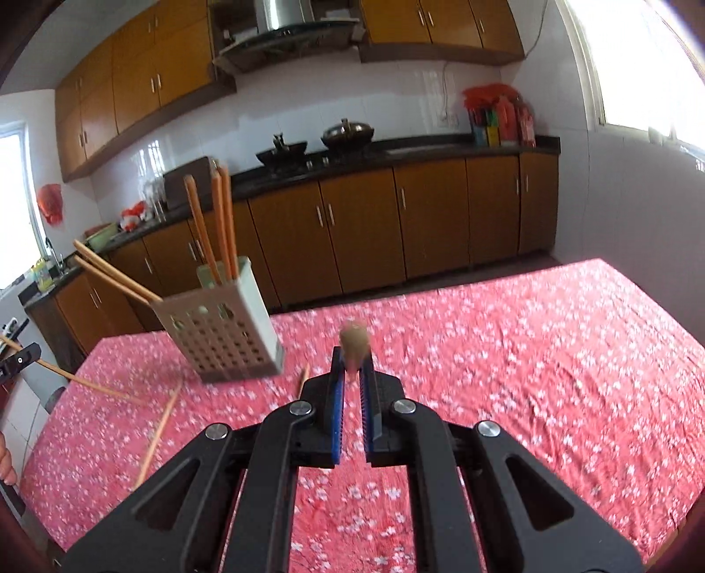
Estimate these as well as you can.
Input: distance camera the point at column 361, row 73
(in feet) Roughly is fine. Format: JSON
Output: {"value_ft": 5}
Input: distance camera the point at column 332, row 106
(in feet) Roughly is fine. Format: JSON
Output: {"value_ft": 5}
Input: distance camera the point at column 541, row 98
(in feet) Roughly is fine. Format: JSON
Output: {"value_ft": 4}
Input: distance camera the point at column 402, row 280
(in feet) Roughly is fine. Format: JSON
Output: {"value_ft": 5}
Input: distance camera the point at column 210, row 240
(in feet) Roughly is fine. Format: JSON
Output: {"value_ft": 4}
